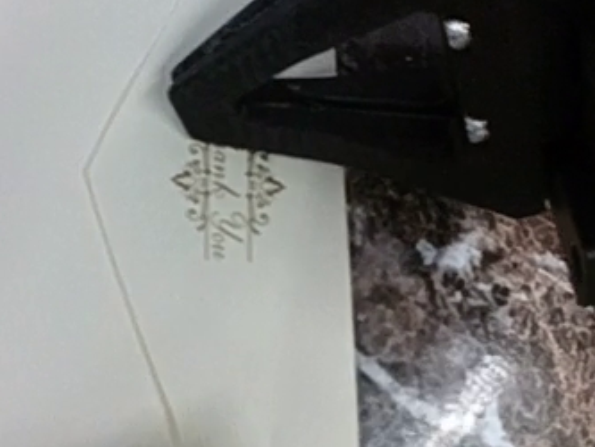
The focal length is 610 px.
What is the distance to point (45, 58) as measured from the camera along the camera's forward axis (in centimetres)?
13.3

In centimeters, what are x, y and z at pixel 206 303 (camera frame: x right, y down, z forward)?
(-1.9, 1.7, 12.7)

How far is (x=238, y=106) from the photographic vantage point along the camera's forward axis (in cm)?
12.8

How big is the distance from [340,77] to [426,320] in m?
0.06

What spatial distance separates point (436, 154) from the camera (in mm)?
122

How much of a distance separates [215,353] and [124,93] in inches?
2.44

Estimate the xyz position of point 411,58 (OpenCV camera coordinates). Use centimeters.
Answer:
(3.1, -4.5, 16.1)

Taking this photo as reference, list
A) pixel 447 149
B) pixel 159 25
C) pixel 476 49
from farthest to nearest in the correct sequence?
pixel 159 25 → pixel 447 149 → pixel 476 49

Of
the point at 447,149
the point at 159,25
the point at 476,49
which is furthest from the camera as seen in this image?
the point at 159,25

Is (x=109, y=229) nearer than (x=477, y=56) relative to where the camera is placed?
No

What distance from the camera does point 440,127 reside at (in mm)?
126

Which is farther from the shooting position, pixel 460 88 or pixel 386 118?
pixel 386 118

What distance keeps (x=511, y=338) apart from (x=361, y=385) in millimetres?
42

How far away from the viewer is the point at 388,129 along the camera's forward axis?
126mm

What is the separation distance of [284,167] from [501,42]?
0.06 m

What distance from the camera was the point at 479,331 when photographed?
144 millimetres

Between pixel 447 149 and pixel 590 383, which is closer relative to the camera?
pixel 447 149

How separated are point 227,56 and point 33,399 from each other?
0.258 feet

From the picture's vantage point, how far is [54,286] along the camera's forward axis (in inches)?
4.68

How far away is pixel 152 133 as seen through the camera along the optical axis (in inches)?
5.29

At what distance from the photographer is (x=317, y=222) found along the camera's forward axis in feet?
0.46

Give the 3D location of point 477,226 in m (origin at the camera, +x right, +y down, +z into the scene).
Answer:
(0.046, 0.001, 0.152)

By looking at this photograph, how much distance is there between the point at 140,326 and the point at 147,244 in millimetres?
17
